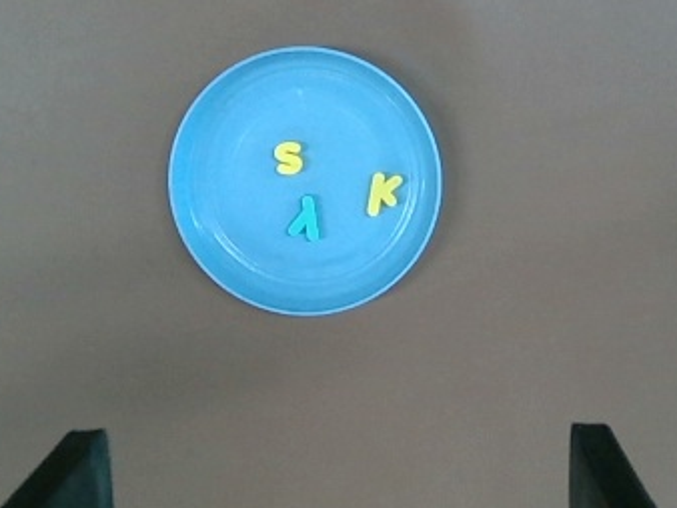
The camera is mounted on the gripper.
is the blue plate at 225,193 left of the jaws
Yes.
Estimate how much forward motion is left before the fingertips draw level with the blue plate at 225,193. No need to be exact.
0.42 m.
